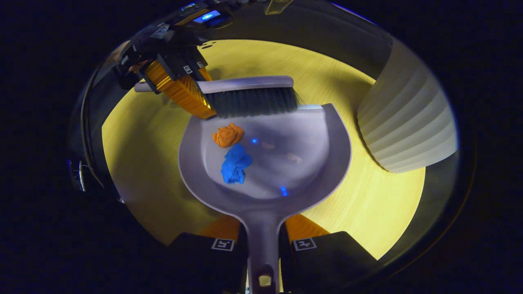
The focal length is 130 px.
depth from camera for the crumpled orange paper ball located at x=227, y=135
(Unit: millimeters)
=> 170 mm
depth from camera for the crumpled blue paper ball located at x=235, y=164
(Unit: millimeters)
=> 161 mm
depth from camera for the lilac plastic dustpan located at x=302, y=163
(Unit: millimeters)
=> 158 mm
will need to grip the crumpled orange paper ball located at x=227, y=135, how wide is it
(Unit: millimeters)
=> 43 mm
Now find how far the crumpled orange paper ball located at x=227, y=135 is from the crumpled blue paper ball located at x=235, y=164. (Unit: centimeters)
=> 4.5 cm
